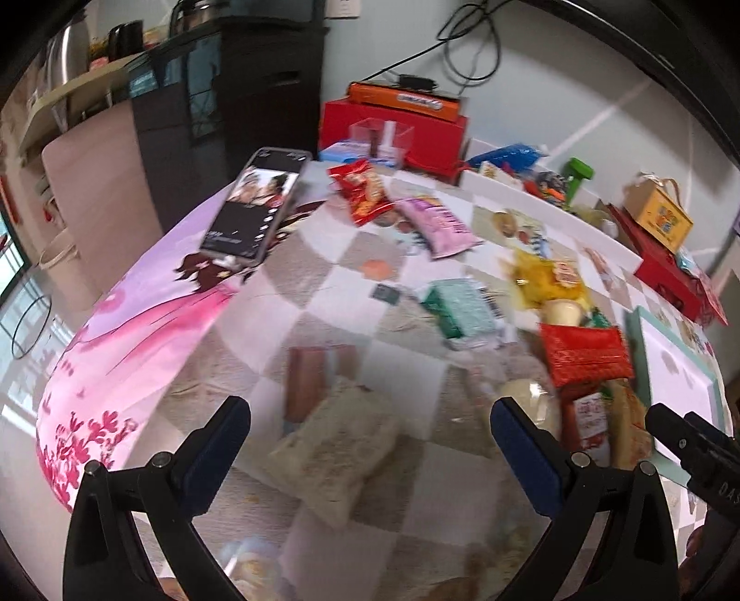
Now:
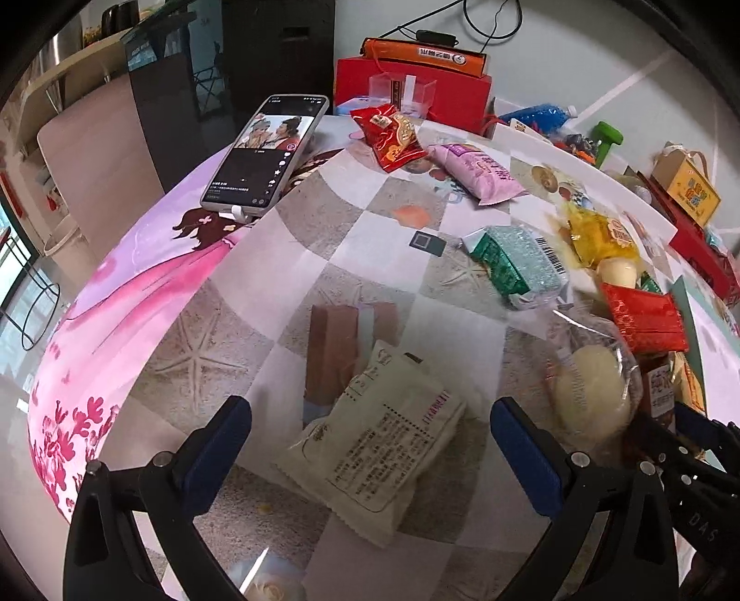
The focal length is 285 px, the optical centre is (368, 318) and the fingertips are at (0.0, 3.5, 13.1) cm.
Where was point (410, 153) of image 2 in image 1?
[379, 207]
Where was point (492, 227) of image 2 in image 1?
[438, 281]
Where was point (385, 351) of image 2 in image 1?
[344, 383]
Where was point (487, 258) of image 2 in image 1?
[435, 307]
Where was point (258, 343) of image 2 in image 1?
[249, 375]
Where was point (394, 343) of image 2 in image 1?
[351, 377]
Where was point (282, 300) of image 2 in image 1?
[267, 342]
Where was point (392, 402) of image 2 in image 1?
[347, 421]
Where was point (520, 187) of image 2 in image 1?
[475, 238]
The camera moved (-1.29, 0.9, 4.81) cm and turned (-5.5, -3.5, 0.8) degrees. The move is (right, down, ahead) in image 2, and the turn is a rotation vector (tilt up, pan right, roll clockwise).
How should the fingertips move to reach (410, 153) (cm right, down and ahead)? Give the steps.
In image 1: (379, 207)
Lens distortion: too large to triangulate
Depth by eye ~ 26.9 cm
Right of the camera ~ 4.5 cm
Down from the camera ~ -17.8 cm
From the fingertips = (right, down, depth) - fingertips = (4.5, -17.8, 26.9) - (0.0, 3.5, 13.1) = (4.5, -21.3, 13.8) cm
Between the fingers? no
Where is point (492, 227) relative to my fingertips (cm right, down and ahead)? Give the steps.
In image 1: (438, 281)
Lens distortion: too large to triangulate
Depth by eye ~ 17.5 cm
Right of the camera ~ 8.5 cm
Down from the camera ~ -6.2 cm
From the fingertips = (right, down, depth) - fingertips = (8.5, -6.2, 17.5) - (0.0, 3.5, 13.1) = (8.5, -9.7, 4.4) cm
Between the fingers? no
